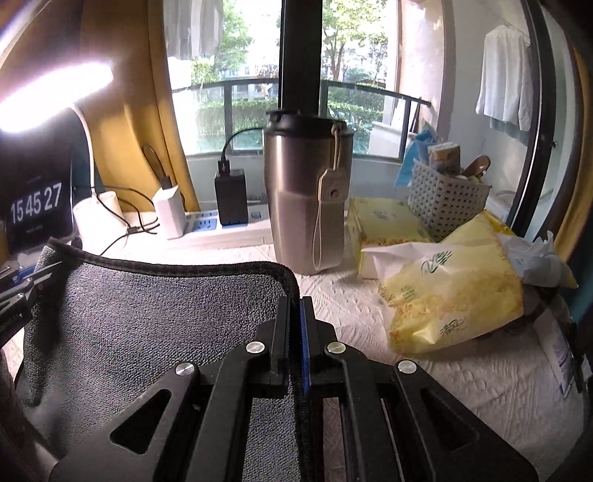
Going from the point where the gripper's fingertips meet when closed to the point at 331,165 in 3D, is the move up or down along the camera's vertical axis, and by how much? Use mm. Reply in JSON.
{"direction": "up", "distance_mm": 101}

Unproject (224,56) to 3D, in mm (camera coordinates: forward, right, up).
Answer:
(1401, -586, 1579)

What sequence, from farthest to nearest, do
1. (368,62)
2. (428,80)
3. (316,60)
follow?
(368,62) → (428,80) → (316,60)

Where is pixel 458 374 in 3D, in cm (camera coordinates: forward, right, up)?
(13.8, 14.7, -11.7)

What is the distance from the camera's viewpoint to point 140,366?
101 millimetres

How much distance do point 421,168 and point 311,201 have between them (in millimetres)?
195

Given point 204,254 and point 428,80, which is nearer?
point 204,254

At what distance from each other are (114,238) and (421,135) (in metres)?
0.506

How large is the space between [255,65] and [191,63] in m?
0.621

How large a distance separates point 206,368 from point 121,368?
0.304 ft

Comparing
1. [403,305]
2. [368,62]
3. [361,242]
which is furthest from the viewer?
[368,62]

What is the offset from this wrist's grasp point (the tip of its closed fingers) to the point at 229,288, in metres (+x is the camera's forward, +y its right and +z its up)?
(0.008, -0.041, 0.007)

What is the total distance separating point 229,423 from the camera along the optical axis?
0.042m

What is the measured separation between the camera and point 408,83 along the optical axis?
1.736m

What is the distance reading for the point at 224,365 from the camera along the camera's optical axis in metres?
0.064

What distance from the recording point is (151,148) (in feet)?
0.875

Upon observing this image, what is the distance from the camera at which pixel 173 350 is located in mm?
110

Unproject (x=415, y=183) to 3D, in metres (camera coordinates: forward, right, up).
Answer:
(0.299, 0.183, 0.088)

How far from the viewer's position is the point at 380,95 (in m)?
1.711

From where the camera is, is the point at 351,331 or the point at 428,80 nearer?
the point at 351,331

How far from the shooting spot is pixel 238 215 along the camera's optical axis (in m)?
0.289

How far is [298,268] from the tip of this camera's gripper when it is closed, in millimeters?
124

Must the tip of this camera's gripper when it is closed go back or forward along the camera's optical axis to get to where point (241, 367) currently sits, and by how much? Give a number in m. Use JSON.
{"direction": "back", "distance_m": 0.065}

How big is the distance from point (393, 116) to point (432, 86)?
1.774ft

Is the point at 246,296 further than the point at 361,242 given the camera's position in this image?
No

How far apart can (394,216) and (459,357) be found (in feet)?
0.600

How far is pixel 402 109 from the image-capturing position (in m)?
1.702
